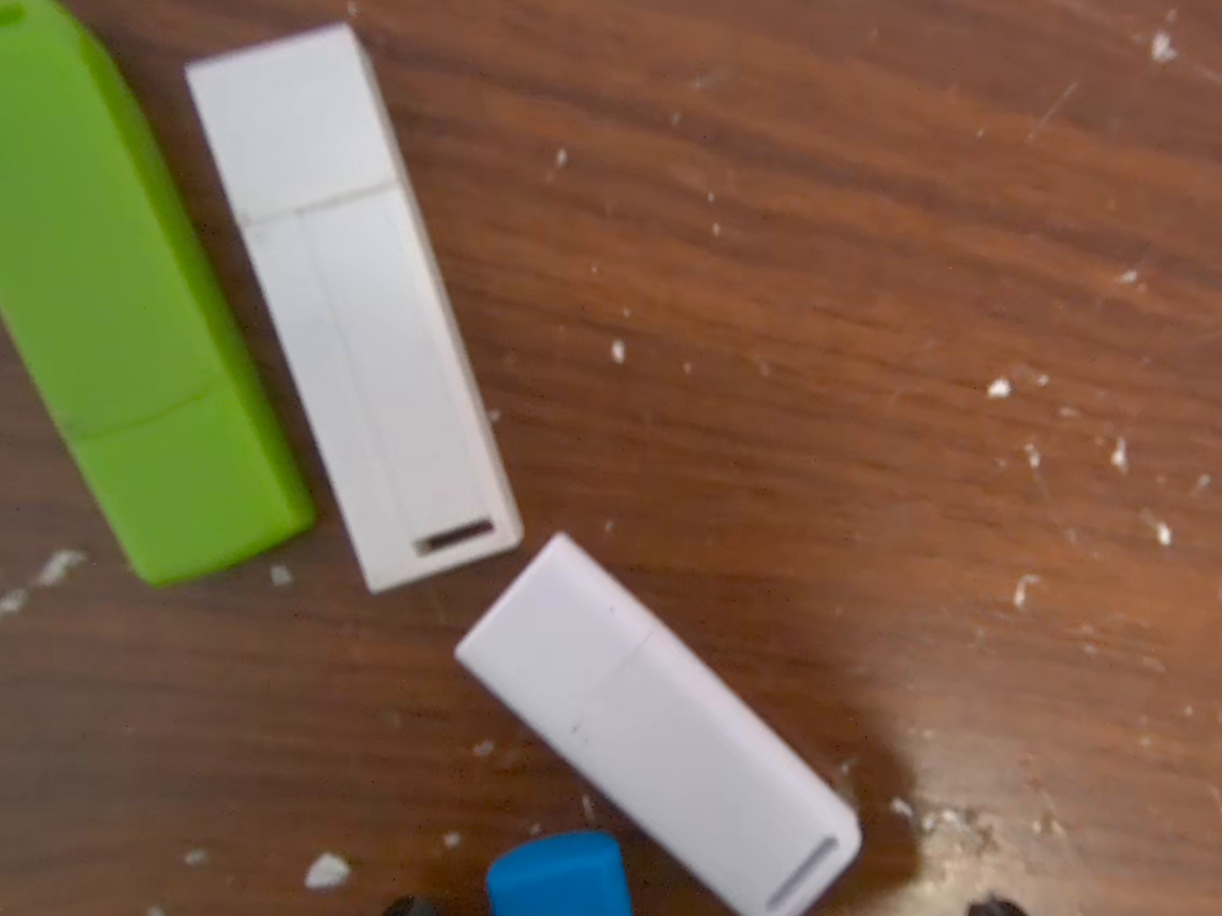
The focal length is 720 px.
For the white usb flash drive at x=288, y=99, the width is 0.017 metres.
